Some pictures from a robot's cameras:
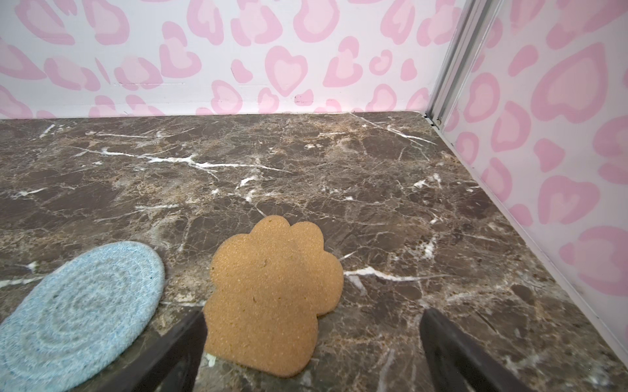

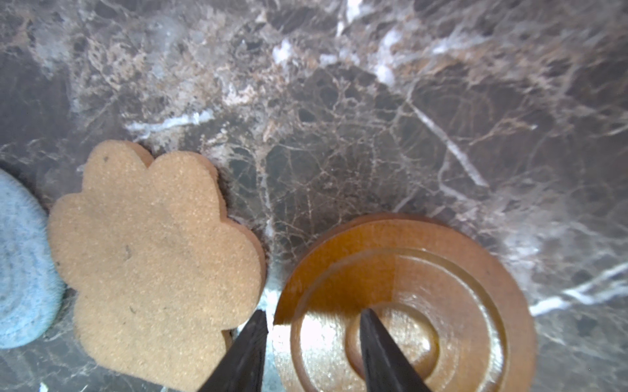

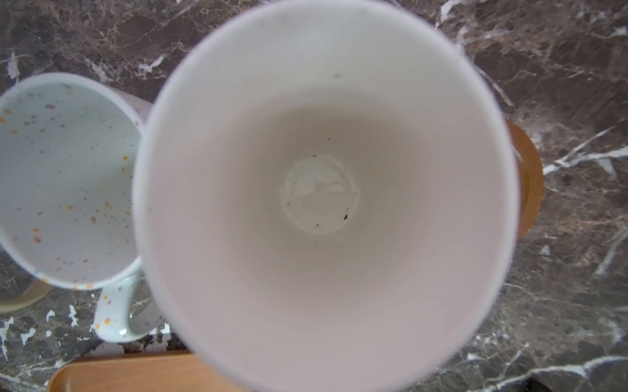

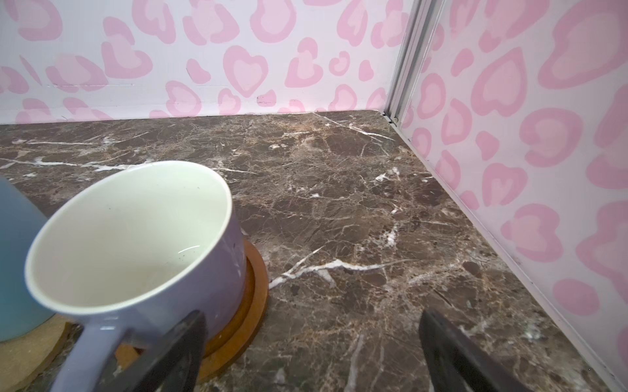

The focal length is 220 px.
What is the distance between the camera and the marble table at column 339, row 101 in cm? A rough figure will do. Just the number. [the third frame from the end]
9
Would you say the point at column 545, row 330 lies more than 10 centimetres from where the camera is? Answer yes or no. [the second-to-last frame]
Yes
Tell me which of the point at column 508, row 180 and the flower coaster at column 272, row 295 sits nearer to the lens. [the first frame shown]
flower coaster at column 272, row 295
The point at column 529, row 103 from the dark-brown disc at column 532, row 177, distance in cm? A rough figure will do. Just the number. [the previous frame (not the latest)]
6
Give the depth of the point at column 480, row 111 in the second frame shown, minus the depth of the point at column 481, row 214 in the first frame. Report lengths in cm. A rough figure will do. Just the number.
-16
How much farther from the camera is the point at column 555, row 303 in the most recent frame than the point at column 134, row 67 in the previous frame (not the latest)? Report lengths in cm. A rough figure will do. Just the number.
5
